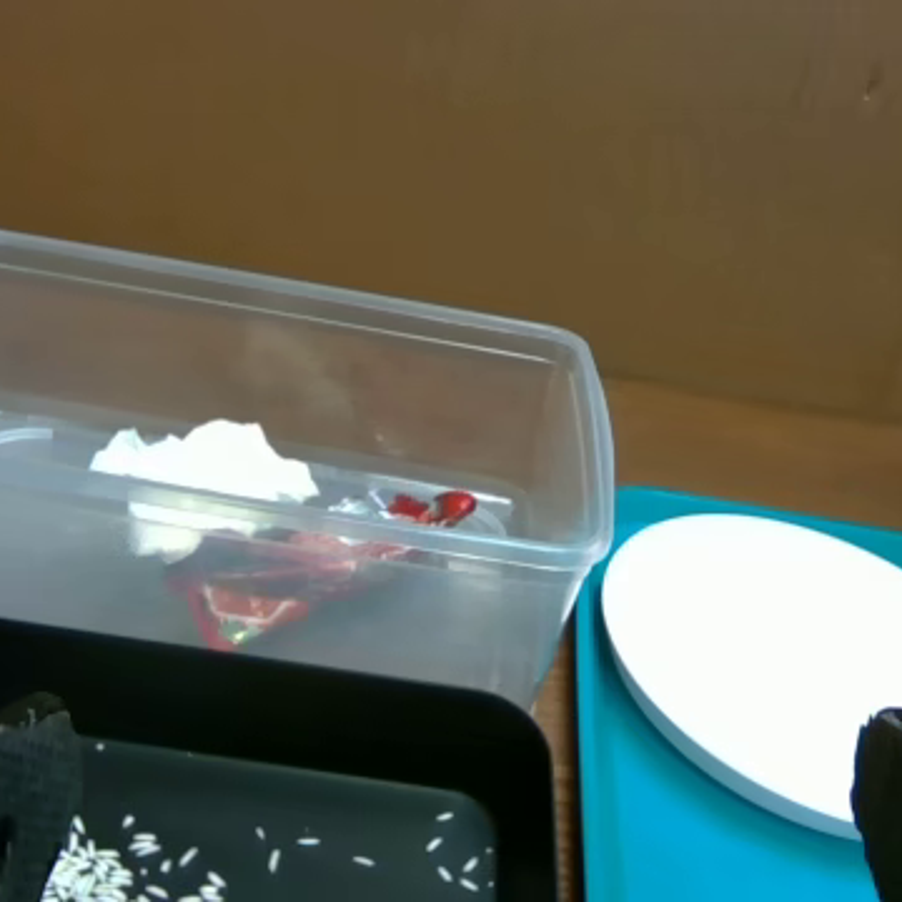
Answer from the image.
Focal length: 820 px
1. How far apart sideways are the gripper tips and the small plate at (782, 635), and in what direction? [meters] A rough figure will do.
0.14 meters right
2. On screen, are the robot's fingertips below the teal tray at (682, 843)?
no
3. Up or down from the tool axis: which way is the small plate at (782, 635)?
down
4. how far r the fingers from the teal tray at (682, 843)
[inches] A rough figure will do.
9 inches
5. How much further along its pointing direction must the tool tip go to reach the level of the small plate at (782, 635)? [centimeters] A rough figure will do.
23 centimeters
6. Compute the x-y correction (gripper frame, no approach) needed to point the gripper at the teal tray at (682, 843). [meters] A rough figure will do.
0.07 meters right and 0.17 meters down
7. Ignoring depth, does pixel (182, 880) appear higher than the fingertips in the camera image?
no
